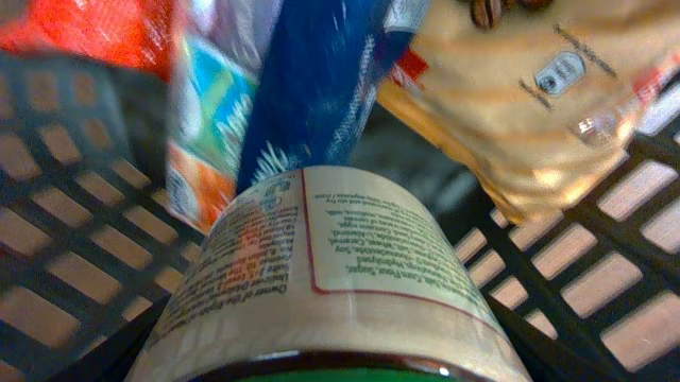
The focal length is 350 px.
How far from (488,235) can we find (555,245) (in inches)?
1.53

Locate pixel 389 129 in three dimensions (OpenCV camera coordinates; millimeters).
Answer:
(28, -36, 202)

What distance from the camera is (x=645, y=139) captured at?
0.138 m

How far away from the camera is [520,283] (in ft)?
0.513

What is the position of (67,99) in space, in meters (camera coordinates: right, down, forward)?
(-0.149, -0.051, 0.185)

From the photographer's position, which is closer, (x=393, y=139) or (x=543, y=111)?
(x=543, y=111)

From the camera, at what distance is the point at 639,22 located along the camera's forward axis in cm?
9.9

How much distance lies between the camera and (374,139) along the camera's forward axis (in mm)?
208

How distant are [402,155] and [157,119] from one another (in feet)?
0.491

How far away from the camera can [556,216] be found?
155mm

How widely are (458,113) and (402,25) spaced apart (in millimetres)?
40

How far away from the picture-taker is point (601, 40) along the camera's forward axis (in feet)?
0.343

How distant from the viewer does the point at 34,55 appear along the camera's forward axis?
6.43 inches

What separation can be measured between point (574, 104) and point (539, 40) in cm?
2.5

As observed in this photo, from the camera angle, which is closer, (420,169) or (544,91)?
(544,91)

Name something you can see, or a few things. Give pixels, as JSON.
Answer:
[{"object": "jar", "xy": [330, 264]}]

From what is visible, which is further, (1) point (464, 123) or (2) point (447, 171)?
(2) point (447, 171)

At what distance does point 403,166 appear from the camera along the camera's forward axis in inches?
8.40
